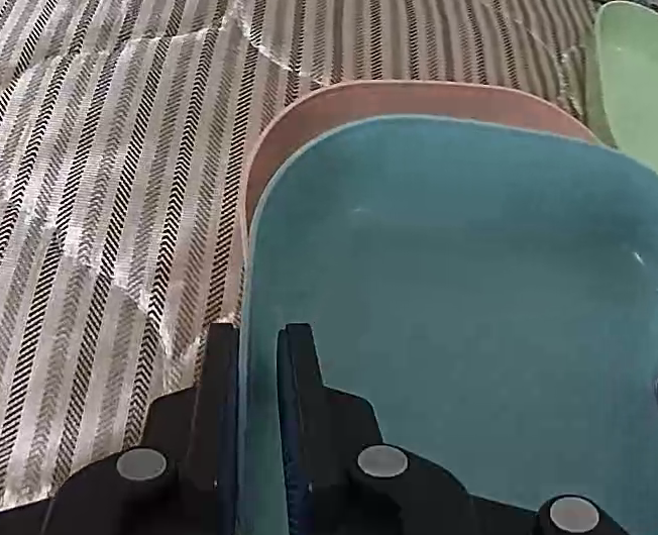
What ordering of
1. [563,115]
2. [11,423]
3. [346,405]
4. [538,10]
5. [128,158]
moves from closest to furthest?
[346,405] → [11,423] → [128,158] → [563,115] → [538,10]

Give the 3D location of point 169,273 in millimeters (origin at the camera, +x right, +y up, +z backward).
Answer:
(-45, -2, -170)

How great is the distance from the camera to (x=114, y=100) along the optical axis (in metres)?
0.187

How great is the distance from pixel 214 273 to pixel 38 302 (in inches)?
1.97

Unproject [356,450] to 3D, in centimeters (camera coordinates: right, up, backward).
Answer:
(0.4, -2.6, -8.5)

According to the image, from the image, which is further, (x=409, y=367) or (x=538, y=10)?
(x=538, y=10)

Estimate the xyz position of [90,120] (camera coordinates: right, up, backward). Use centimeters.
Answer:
(-7.5, 4.6, -18.2)

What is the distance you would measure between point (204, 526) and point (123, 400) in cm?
8.8

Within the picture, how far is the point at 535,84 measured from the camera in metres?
0.252

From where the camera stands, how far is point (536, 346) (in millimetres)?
163

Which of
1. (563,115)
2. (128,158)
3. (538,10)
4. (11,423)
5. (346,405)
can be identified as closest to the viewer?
(346,405)

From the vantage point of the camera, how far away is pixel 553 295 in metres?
0.171

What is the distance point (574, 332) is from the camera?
16.8 cm

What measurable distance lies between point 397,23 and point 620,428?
176 mm

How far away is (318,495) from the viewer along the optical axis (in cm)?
7.7

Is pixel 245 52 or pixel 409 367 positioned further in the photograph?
pixel 245 52

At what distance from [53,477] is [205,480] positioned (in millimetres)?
82

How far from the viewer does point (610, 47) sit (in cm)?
27.0

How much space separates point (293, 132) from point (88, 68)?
79 mm

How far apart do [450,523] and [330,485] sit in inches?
0.66

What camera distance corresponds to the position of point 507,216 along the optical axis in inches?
6.76

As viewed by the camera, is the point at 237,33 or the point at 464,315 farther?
the point at 237,33

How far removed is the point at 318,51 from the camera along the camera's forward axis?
0.728 ft
